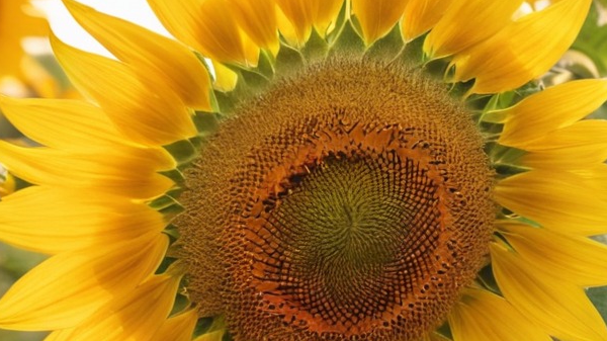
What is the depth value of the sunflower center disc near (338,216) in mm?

791 millimeters from the camera.

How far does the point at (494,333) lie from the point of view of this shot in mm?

The point at (494,333) sits about 798 millimeters away.

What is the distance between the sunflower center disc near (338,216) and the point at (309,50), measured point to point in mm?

Roughly 66 millimeters in a straight line.

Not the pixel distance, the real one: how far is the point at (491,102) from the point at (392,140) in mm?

Somewhere around 42 millimeters.

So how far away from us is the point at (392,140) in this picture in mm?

That's 780 millimeters.

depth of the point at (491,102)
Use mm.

Roughly 787 millimeters from the viewpoint.

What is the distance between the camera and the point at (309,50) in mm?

Somewhere near 775 millimeters.

